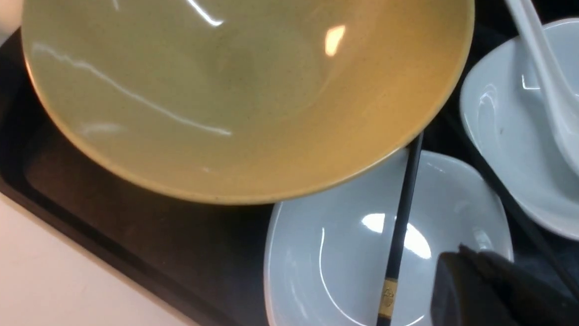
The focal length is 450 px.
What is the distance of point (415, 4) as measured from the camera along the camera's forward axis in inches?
9.35

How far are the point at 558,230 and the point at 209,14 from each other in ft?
0.803

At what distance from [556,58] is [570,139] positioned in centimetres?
5.0

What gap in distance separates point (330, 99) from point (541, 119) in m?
0.131

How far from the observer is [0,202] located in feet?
0.946

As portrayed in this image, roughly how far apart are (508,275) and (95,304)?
23.6 cm

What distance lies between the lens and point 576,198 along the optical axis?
0.255 meters

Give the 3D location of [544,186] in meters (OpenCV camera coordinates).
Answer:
(0.151, 0.014, 0.263)

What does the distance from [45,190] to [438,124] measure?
0.821ft

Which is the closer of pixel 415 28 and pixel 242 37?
pixel 415 28

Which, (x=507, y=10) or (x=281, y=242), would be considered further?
(x=507, y=10)

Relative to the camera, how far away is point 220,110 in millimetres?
281

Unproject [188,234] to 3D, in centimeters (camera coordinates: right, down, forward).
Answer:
(-6.0, 4.3, 27.2)

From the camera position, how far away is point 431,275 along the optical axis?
0.250 meters

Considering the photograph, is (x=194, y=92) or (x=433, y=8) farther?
(x=194, y=92)

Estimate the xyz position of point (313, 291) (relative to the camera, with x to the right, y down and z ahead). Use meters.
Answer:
(0.013, 0.069, 0.241)

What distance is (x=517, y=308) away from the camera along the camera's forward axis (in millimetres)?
86

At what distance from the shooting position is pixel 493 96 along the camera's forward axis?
268 mm

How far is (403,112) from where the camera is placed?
21.4cm

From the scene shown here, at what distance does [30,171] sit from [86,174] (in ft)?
0.122

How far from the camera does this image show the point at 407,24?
9.52 inches
